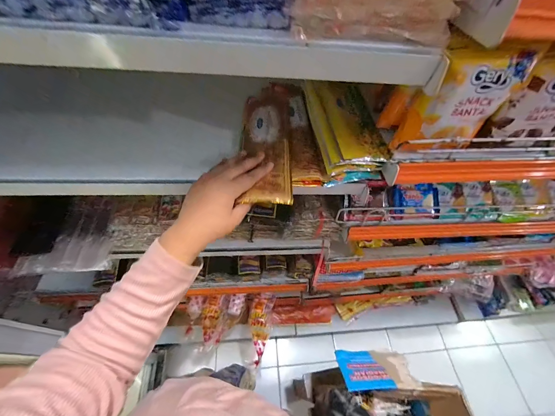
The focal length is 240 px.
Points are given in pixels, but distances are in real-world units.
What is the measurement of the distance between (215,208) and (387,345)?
4.529 ft

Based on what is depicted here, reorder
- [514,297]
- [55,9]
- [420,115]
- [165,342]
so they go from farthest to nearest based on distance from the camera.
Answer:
1. [514,297]
2. [165,342]
3. [420,115]
4. [55,9]

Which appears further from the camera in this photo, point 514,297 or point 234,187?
point 514,297

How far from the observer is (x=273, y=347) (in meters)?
1.26

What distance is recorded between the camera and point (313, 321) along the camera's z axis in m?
1.21

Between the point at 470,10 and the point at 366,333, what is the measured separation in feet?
4.68

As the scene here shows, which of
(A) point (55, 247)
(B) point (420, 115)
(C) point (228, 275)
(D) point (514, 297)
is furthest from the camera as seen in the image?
(D) point (514, 297)

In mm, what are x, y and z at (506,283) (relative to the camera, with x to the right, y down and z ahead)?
(1161, 383, 1238)

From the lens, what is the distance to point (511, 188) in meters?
0.58

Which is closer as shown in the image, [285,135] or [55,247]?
[285,135]

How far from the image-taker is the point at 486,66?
0.27 meters

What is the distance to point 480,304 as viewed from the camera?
3.920 ft

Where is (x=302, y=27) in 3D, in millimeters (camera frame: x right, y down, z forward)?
(23, -160, 217)

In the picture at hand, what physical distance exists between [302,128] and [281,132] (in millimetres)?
40

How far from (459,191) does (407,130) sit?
12.85 inches

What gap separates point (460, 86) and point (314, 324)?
3.835 feet

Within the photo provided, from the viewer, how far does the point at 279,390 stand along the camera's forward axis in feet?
3.73

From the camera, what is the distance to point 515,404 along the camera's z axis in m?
1.21

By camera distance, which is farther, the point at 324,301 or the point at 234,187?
the point at 324,301

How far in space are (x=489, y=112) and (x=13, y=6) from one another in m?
0.50

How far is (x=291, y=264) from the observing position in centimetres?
80.6

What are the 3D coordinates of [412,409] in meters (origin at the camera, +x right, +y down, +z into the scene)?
(0.409, 0.612, 0.744)

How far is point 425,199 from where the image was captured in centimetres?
54.2
